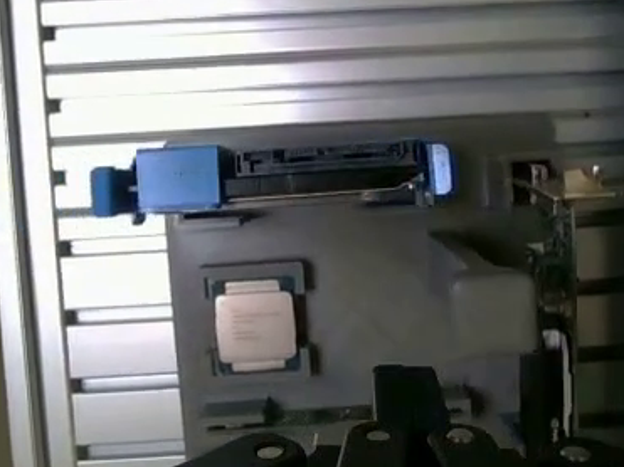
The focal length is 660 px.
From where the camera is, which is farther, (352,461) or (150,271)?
(150,271)

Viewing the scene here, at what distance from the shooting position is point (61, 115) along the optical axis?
0.376m

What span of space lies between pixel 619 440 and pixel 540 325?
13.1 cm

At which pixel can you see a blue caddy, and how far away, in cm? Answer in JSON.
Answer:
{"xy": [285, 172], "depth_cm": 21.8}

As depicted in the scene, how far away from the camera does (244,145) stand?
0.372 metres

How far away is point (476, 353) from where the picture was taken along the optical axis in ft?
0.765

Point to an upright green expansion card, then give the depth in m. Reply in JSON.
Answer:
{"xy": [554, 276], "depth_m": 0.305}

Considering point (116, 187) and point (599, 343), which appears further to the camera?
point (599, 343)

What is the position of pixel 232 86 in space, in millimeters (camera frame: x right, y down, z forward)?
(-44, -83, 370)

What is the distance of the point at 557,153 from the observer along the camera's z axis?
0.367 meters

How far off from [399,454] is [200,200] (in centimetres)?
12.7

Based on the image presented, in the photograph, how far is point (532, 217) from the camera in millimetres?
362

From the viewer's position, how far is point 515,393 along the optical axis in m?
0.373

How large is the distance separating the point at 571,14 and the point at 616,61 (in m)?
0.037

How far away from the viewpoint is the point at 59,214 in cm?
38.3

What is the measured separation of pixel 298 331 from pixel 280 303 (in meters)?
0.025

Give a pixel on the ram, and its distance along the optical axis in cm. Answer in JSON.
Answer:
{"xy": [285, 415], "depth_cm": 37.5}

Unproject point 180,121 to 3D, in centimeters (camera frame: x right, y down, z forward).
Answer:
(-7.3, -6.3, 37.3)

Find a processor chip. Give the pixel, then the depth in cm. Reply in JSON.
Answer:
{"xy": [256, 326], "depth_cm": 36.0}

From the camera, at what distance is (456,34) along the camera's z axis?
0.362m

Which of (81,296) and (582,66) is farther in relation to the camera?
(81,296)
